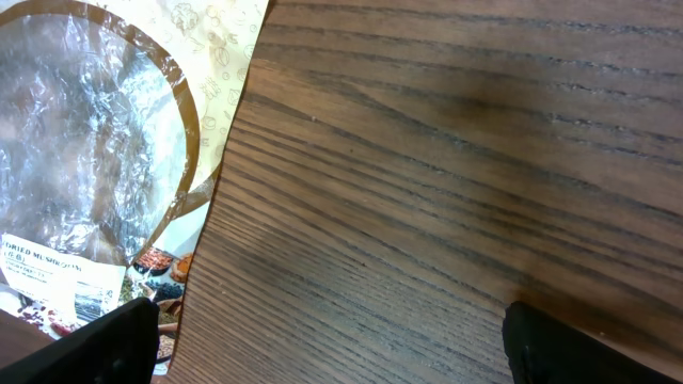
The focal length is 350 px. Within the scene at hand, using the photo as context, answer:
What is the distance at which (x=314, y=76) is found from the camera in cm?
11.9

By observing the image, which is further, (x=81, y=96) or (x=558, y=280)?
(x=81, y=96)

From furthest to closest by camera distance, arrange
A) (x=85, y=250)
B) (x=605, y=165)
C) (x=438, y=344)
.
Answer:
(x=85, y=250) > (x=438, y=344) > (x=605, y=165)

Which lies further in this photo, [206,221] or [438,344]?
[206,221]

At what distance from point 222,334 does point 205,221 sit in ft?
0.172

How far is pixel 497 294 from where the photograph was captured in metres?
0.106

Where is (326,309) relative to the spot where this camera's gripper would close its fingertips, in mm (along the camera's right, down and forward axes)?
(-5, 11, 37)

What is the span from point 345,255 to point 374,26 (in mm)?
77

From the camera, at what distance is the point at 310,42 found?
0.385ft

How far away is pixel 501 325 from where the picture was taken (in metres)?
0.107

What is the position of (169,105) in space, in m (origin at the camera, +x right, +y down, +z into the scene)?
(-0.062, -0.031, 0.125)

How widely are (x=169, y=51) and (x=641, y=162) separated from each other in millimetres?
145

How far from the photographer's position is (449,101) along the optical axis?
10.3 cm

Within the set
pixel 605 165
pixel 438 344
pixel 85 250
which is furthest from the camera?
pixel 85 250

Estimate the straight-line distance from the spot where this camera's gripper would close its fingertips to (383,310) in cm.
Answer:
3.3

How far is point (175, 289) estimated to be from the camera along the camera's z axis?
0.510 feet

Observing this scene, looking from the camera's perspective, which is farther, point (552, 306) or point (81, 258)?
point (81, 258)

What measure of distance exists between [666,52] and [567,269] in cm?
5.9

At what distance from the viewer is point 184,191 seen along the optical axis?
13.9 cm

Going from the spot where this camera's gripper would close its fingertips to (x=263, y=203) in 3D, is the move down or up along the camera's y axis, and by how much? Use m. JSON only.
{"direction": "up", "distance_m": 0.030}

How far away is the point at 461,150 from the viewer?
10.4cm

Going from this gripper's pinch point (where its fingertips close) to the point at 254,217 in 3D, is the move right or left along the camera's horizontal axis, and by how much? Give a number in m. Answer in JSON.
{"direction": "left", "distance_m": 0.033}

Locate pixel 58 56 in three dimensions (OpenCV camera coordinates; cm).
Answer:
(-9.7, -4.7, 11.9)

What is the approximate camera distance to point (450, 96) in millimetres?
103

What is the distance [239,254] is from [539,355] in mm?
110

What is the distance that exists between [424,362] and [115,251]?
0.130 m

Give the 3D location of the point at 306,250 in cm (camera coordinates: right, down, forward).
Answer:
(-1.2, 2.2, 13.1)
